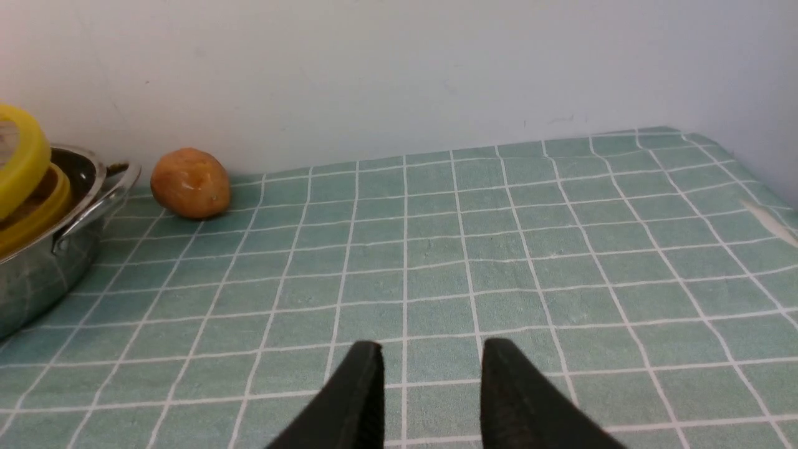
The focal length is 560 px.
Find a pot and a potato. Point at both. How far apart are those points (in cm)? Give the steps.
Pot: at (45, 267), depth ≈ 40.0 cm
Potato: at (189, 181), depth ≈ 49.7 cm
Gap in the image plane ≈ 9.4 cm
Depth gap = 49.7 − 40.0 = 9.7 cm
Straight-line distance = √(gap in the image plane² + depth gap²) = √(9.4² + 9.7²) = 13.5 cm
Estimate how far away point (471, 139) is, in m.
0.576
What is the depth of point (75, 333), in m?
0.405
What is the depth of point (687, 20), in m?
0.513
